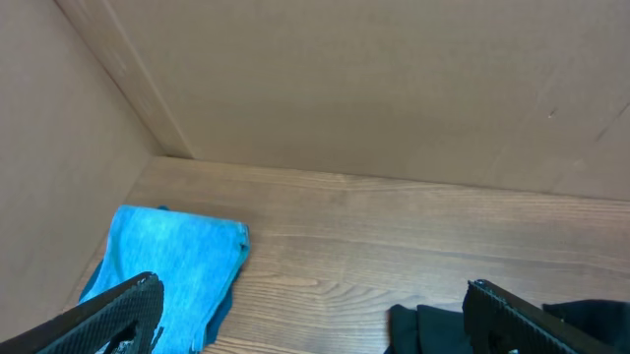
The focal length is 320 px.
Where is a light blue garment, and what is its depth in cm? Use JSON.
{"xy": [189, 247], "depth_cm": 55.5}
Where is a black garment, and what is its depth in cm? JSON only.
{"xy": [427, 327], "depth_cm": 52.3}
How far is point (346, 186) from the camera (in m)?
0.726
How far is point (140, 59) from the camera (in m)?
0.562
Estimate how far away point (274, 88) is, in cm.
57.1
